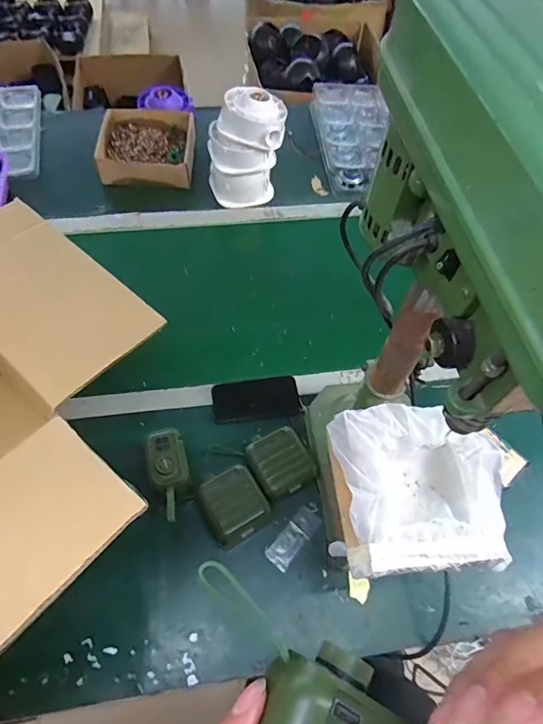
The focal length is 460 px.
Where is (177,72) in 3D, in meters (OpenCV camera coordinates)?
(-0.376, -1.158, 1.825)

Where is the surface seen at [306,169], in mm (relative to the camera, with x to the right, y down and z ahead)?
(87, -475, 1127)

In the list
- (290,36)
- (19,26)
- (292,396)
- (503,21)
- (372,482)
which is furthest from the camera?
(19,26)

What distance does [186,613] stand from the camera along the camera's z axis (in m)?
0.623

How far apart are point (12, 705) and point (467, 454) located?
623mm

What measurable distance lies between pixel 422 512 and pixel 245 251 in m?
0.621

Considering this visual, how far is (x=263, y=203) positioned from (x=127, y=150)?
1.121 ft

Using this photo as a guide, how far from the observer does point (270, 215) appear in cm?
103.7

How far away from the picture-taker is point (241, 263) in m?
0.932

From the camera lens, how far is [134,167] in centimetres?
103.4

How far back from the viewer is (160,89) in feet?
3.769

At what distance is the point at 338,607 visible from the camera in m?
0.636

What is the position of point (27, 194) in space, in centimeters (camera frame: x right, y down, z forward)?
(-53.9, -37.0, 100.7)

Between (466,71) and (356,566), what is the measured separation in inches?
17.87

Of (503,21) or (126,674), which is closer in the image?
(503,21)

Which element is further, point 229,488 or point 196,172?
point 196,172

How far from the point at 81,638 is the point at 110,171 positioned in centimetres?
91.0

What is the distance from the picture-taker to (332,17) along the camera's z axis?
169.2 cm

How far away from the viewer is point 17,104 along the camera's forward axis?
1.186 meters

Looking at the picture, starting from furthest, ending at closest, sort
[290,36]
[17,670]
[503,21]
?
1. [290,36]
2. [17,670]
3. [503,21]

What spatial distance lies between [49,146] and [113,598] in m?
1.046

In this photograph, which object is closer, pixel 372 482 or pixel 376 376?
pixel 372 482

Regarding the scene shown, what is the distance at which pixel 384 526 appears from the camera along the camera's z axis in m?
0.485
